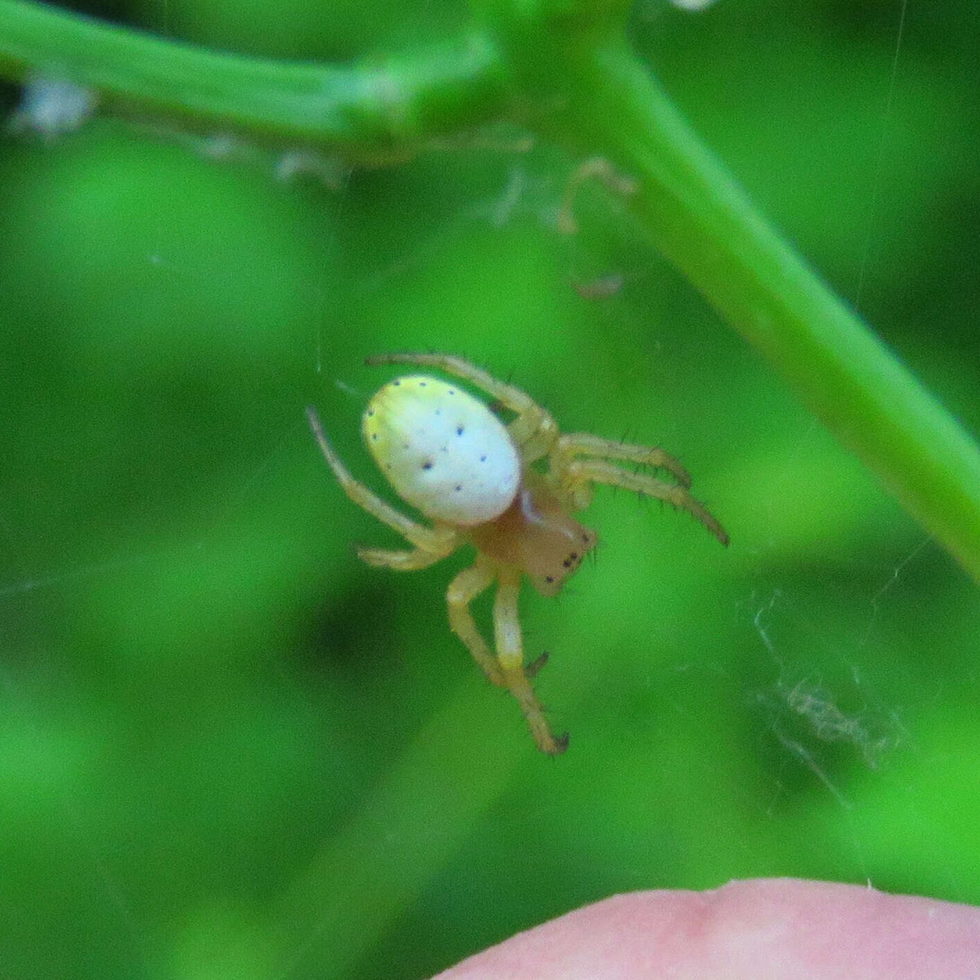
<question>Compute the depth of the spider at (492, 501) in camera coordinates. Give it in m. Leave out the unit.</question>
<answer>0.043</answer>
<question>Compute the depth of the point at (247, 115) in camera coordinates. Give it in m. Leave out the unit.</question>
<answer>0.027</answer>
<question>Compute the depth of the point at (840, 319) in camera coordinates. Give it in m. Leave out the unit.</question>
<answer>0.028</answer>
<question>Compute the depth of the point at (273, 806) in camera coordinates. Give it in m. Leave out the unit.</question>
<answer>0.049</answer>
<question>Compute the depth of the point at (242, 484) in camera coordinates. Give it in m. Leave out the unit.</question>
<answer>0.049</answer>
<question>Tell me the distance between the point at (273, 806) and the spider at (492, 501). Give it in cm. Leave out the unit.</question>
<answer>1.2</answer>
